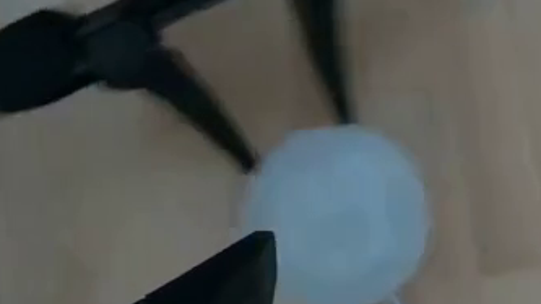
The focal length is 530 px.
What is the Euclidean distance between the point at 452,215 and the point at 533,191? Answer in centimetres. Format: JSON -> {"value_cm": 5.0}
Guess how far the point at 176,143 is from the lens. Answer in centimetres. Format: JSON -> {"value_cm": 31.8}
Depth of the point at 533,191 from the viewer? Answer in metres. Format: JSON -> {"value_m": 0.285}
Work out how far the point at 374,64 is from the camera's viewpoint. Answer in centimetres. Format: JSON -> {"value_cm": 30.6}
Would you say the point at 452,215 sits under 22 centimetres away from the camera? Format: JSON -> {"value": false}
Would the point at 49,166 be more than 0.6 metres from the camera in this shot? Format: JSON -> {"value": false}
